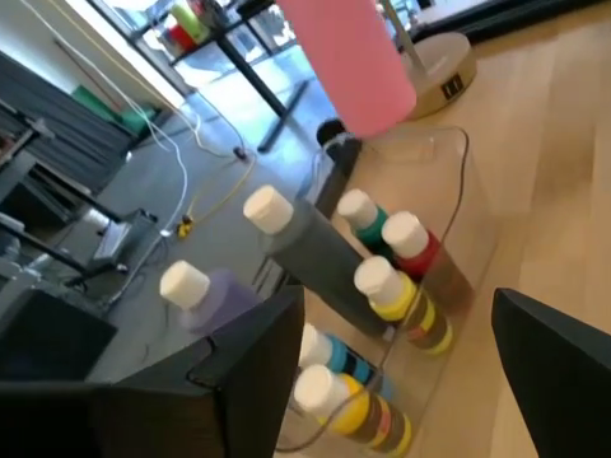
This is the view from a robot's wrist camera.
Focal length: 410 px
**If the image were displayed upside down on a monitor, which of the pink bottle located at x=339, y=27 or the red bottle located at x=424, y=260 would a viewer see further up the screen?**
the red bottle

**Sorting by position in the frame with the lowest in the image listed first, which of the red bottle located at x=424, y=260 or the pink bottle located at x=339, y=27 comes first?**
the red bottle

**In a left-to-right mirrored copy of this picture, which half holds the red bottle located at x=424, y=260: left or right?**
left

